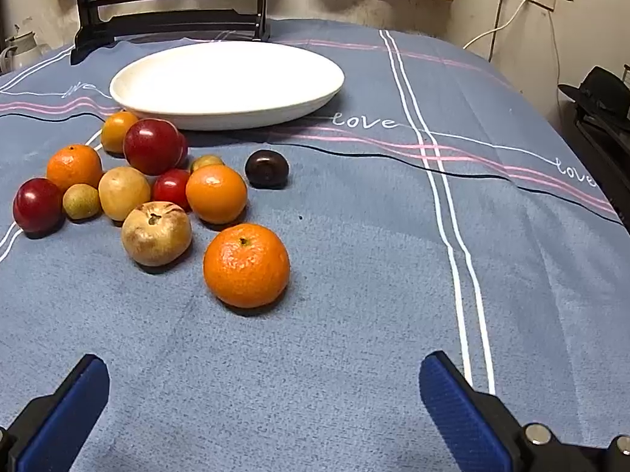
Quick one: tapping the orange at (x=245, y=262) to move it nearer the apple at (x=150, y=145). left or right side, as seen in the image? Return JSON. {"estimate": "right"}
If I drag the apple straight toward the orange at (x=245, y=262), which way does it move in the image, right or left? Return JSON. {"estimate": "right"}
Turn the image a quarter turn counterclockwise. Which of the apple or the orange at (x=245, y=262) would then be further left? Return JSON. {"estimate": "the apple"}
